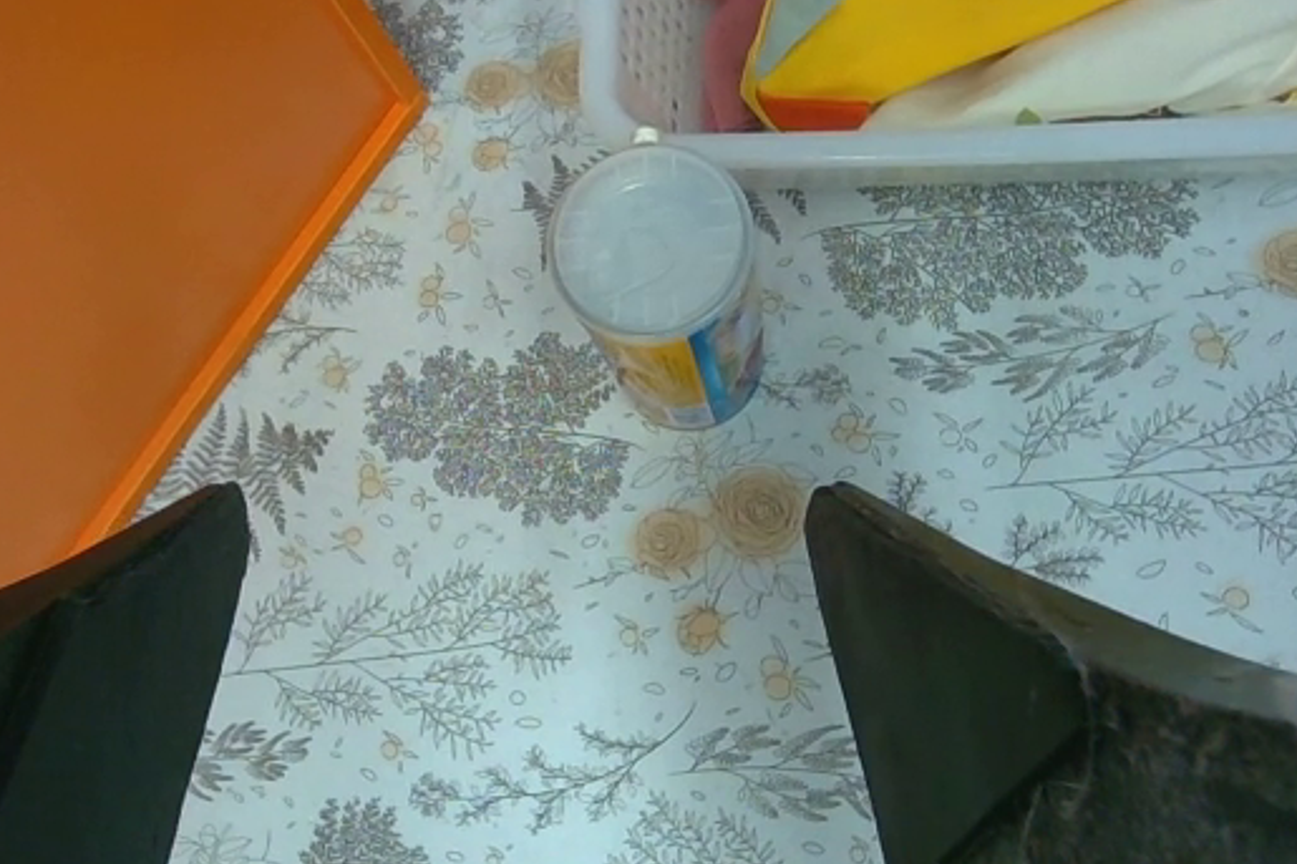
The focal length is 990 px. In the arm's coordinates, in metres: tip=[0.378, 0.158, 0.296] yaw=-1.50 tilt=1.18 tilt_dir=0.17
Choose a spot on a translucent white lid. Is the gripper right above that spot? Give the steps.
Translucent white lid: pixel (651, 243)
Where the gripper would land: (706, 616)
Offset right in the image ≈ 0.003 m
Offset up in the image ≈ 0.106 m
Image right, in the arm's axes = (cos(yaw), sin(yaw)) = (cos(-1.50), sin(-1.50)) = (0.071, -0.997)
Image up, in the arm's axes = (-sin(yaw), cos(yaw)) = (0.997, 0.071)
Move = offset right · image right + offset up · image up = 0.003 · (0.071, -0.997) + 0.106 · (0.997, 0.071) = (0.106, 0.005) m
Goal = tip + move = (0.378, 0.158) + (0.106, 0.005) = (0.484, 0.163) m
Distance to move = √(0.106² + 0.005²) = 0.106 m
Lined up (within 0.02 m)? 0.106 ≥ 0.02, so no
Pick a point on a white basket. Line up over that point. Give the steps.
White basket: pixel (643, 13)
Where the gripper would land: (706, 616)
Offset right in the image ≈ -0.004 m
Offset up in the image ≈ 0.237 m
Image right, in the arm's axes = (cos(yaw), sin(yaw)) = (cos(-1.50), sin(-1.50)) = (0.071, -0.997)
Image up, in the arm's axes = (-sin(yaw), cos(yaw)) = (0.997, 0.071)
Move = offset right · image right + offset up · image up = -0.004 · (0.071, -0.997) + 0.237 · (0.997, 0.071) = (0.236, 0.021) m
Goal = tip + move = (0.378, 0.158) + (0.236, 0.021) = (0.614, 0.179) m
Distance to move = √(0.236² + 0.021²) = 0.237 m
Lined up before moving (within 0.02 m)? 0.237 ≥ 0.02, so no
